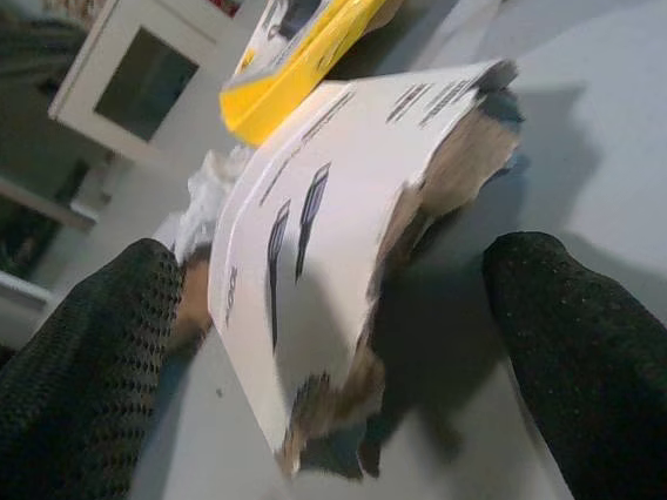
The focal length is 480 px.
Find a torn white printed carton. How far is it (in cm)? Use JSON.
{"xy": [350, 237], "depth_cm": 8.9}
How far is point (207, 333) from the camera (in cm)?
21.3
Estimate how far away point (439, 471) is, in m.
0.091
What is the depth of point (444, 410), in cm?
9.6
